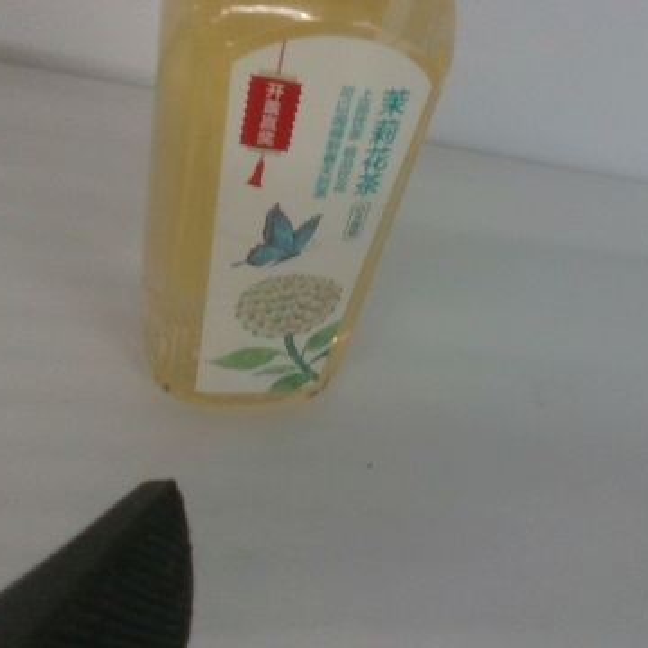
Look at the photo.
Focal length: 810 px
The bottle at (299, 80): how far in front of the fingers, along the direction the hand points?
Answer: approximately 8.4 cm
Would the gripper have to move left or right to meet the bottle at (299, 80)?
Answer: left
